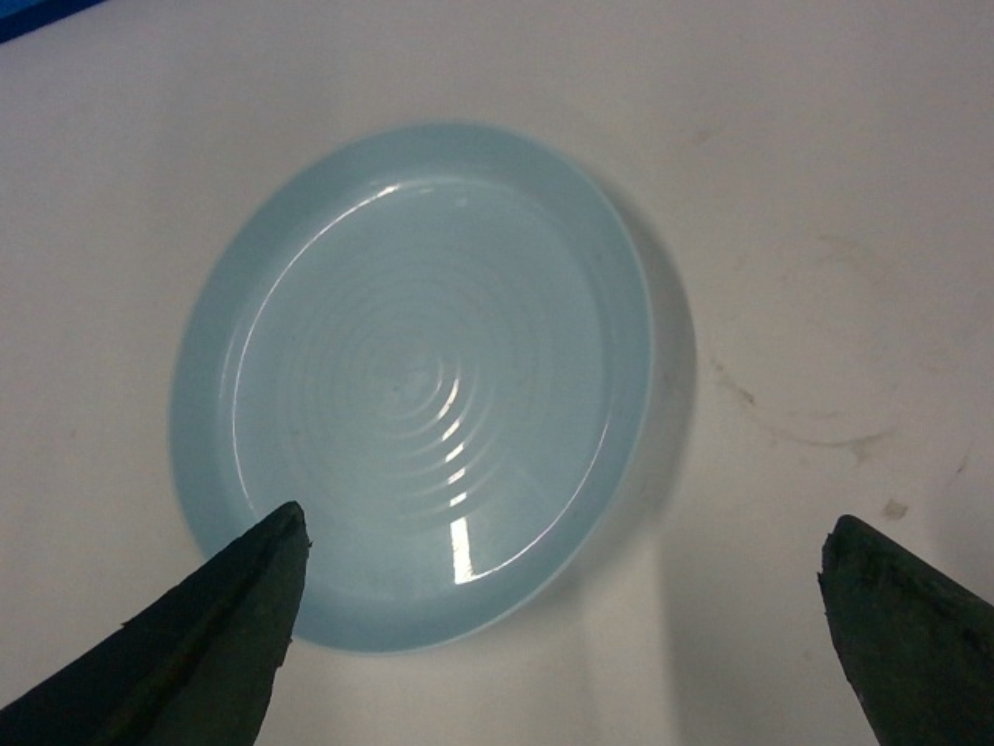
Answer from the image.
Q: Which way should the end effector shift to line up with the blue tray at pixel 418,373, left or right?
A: left
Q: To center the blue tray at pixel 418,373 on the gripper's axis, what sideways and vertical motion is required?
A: 43 millimeters to the left, 36 millimeters down
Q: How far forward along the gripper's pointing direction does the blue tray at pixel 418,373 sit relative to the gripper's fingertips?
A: 117 millimeters
